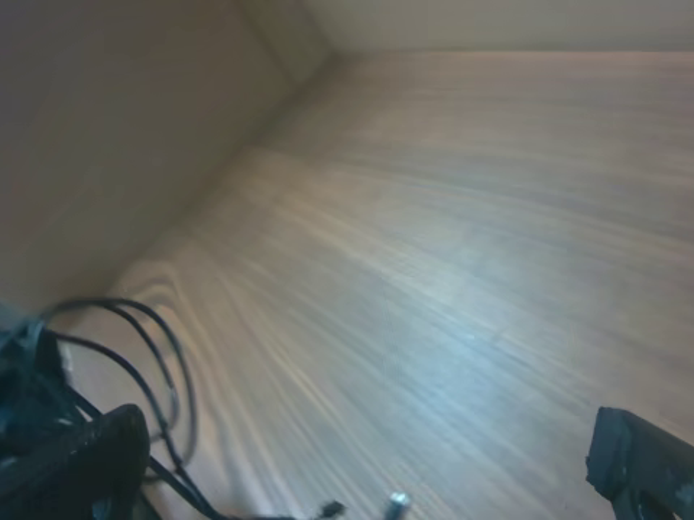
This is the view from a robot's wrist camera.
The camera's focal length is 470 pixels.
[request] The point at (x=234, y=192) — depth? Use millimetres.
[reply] 867 millimetres.
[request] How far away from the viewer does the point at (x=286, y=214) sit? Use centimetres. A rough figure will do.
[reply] 72 centimetres.
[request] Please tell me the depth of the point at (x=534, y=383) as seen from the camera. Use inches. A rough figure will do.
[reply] 14 inches.
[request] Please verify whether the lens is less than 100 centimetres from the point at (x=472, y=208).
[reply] Yep.
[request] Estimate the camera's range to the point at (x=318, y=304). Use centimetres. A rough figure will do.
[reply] 56 centimetres.
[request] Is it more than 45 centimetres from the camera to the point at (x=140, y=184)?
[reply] Yep.
